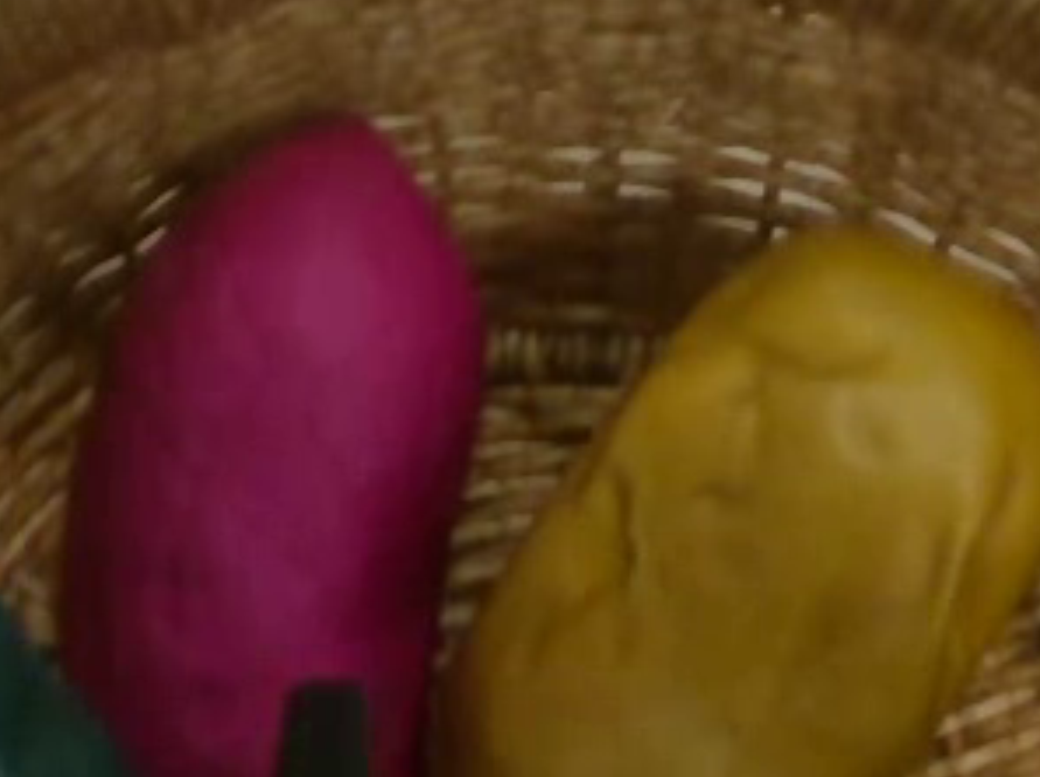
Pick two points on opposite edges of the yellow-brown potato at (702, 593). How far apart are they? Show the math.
True span ≈ 4.6 cm
Edge pixels: (553, 497), (929, 740)
Apparent span = sqrt((929 - 553)^2 + (740 - 497)^2) = 448 px
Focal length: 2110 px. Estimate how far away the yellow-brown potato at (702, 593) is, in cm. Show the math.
Distance from the camera = focal length * true span / apparent span = 2110 * 4.6 / 448 = 21.7 cm
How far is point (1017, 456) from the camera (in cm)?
21.8
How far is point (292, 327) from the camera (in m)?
0.24
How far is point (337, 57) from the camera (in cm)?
25.0
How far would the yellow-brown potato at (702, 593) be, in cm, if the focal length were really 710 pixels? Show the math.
Distance from the camera = focal length * true span / apparent span = 710 * 4.6 / 448 = 7.3 cm
